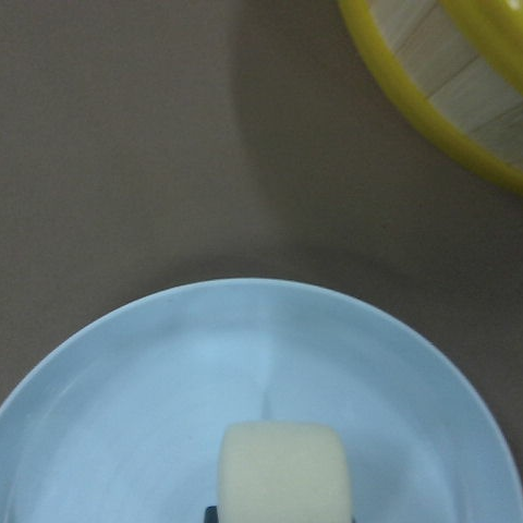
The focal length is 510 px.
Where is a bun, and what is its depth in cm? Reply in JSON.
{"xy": [283, 472], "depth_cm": 11.5}
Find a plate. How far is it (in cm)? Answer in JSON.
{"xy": [110, 436], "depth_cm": 17.2}
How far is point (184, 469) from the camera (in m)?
0.173
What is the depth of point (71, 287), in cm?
17.8
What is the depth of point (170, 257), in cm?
18.0
